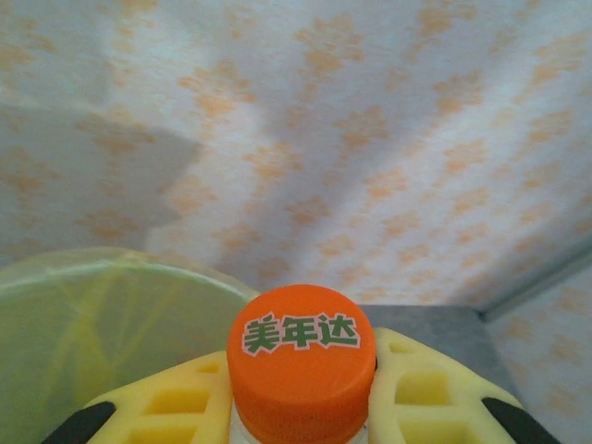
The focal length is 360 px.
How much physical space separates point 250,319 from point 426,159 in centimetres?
37.9

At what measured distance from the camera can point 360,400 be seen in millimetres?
63

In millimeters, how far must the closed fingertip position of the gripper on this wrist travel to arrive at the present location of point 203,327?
213

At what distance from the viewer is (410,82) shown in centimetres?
32.2

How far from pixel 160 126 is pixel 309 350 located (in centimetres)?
28.7

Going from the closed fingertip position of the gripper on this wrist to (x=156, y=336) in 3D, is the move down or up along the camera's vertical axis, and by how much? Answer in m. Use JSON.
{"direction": "down", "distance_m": 0.059}

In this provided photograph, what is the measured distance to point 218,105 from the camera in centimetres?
30.3

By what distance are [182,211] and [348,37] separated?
0.24 m

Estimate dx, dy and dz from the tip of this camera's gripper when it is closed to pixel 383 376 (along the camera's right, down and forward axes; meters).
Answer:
(0.017, -0.005, -0.024)

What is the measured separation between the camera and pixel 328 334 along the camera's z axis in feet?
0.23

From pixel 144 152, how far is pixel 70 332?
0.16m

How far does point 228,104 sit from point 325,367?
0.909 ft

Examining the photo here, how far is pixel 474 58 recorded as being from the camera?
31.5cm

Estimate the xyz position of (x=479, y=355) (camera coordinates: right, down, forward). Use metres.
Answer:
(0.372, 0.263, 0.714)

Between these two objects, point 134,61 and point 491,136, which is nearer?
point 134,61

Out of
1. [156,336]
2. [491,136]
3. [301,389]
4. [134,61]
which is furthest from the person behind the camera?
[491,136]

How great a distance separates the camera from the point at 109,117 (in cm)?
29.2

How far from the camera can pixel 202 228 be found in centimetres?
42.2

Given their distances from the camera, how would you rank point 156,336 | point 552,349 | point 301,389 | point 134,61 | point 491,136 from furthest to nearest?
1. point 552,349
2. point 491,136
3. point 156,336
4. point 134,61
5. point 301,389

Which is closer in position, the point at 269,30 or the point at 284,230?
the point at 269,30

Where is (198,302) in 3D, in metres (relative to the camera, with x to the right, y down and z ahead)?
(-0.069, 0.058, 0.268)

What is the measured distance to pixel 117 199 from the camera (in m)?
0.36

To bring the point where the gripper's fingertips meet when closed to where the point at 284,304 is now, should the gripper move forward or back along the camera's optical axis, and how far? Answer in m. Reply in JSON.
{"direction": "back", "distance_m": 0.017}

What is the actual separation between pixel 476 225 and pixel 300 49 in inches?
15.69

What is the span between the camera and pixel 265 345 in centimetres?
6.8

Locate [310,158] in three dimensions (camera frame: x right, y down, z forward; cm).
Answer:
(1.9, -6.5, 37.0)

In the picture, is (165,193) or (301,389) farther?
(165,193)
